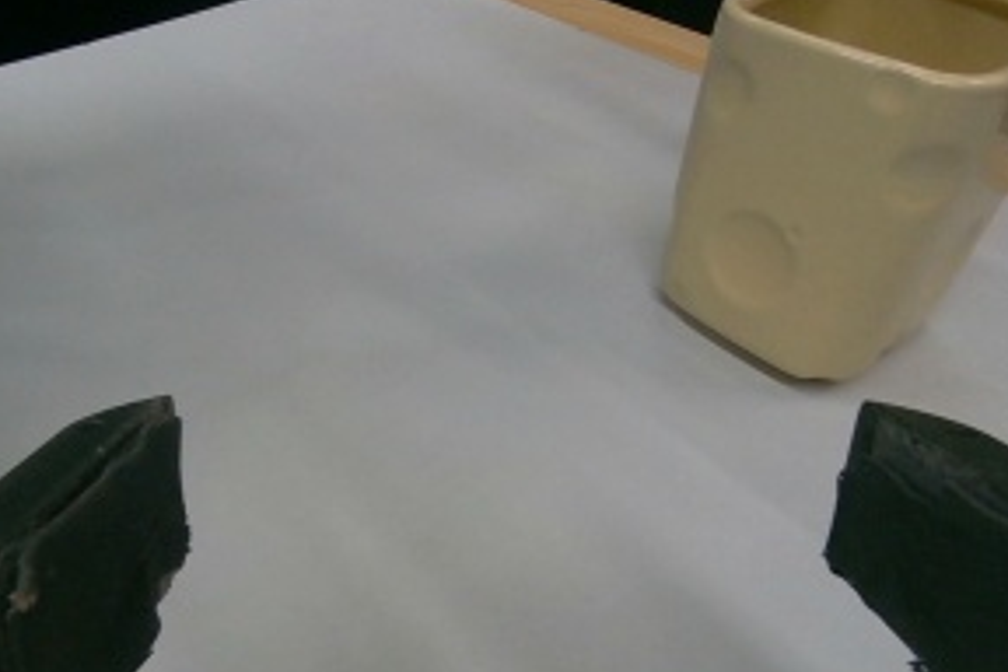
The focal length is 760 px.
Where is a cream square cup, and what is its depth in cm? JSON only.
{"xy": [887, 78], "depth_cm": 18.7}
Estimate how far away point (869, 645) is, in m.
0.20
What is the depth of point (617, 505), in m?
0.23
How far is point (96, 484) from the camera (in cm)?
7.2
